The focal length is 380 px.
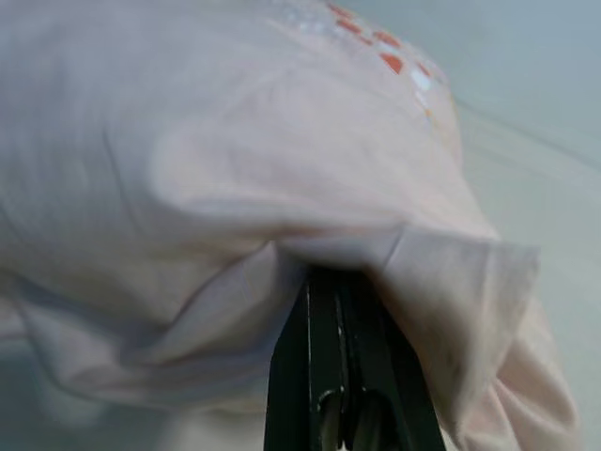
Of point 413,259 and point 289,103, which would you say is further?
point 289,103

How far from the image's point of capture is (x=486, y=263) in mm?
71

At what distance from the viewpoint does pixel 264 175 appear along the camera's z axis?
0.096 metres

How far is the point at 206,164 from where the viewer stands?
0.309 ft

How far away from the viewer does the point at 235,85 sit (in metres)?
0.114

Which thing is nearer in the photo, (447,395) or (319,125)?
(447,395)

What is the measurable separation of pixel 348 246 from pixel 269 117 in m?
0.048

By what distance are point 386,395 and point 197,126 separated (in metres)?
0.076

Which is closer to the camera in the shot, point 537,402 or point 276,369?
point 276,369

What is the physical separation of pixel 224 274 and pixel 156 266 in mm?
20

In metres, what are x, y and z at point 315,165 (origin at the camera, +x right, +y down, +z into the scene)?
(0.004, -0.015, 0.101)

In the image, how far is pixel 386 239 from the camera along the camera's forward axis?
0.080 meters

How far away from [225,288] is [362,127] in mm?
70

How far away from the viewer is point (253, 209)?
91mm

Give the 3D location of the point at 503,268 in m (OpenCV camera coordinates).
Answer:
(0.038, 0.008, 0.071)

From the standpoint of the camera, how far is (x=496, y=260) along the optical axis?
0.071 metres

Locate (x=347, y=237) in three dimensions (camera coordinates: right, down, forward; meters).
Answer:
(0.010, 0.003, 0.084)

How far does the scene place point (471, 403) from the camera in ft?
0.235

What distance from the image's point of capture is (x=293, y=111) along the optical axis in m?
0.114

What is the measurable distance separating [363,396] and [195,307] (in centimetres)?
5.8
